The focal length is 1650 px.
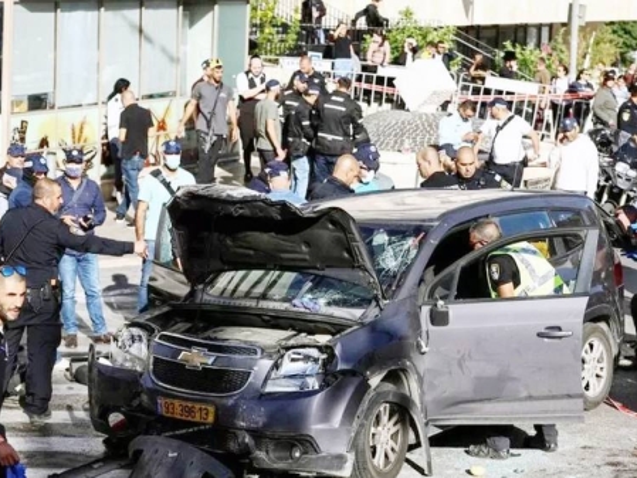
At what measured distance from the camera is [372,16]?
3414cm

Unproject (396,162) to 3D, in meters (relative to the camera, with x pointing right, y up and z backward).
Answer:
(1.06, 1.04, -22.36)

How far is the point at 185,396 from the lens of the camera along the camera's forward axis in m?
9.70

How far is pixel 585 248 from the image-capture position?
38.7 feet

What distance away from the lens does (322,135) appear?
749 inches

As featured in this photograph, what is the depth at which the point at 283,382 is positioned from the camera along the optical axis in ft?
31.2

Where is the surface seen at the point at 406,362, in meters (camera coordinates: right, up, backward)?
(0.53, -0.75, -10.02)

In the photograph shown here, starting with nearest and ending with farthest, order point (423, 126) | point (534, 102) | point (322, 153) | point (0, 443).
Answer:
point (0, 443) < point (322, 153) < point (423, 126) < point (534, 102)

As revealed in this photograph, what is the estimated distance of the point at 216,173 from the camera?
78.7 feet

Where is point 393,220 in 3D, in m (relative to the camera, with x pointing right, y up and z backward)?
(0.49, 0.12, -10.66)

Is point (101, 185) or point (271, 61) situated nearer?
point (101, 185)

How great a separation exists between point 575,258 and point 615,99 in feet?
52.4

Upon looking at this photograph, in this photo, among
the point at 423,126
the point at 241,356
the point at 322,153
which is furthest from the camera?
the point at 423,126

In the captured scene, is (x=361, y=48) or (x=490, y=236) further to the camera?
(x=361, y=48)

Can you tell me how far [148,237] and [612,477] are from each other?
5.19 meters

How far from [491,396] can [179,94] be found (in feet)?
44.8

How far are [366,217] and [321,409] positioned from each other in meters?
1.78

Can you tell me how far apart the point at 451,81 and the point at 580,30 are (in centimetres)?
2720

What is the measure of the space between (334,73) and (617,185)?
8.25m

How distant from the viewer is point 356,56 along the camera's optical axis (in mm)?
31632

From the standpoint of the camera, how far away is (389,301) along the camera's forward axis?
1005 centimetres

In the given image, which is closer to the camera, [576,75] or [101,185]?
[101,185]

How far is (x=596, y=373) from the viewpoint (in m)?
12.2
